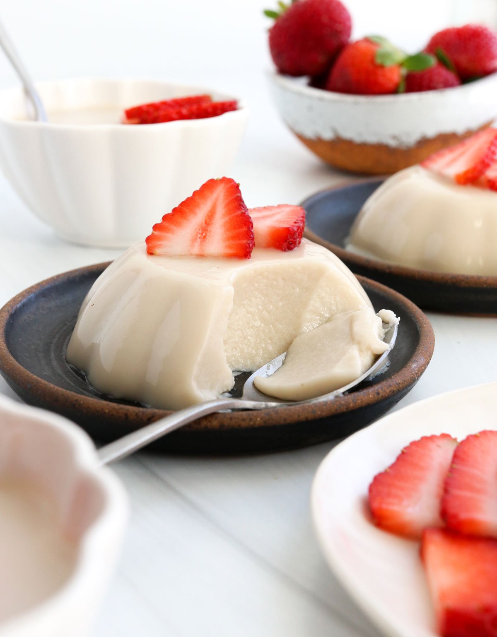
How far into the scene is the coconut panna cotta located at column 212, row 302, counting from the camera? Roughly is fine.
32 cm
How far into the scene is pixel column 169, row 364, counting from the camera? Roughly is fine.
32 cm
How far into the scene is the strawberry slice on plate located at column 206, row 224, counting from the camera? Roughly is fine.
34 cm
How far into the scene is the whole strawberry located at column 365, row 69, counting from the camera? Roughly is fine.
51 cm
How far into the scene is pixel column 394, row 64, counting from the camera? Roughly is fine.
52 cm
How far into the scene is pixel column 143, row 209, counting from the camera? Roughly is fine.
44 cm
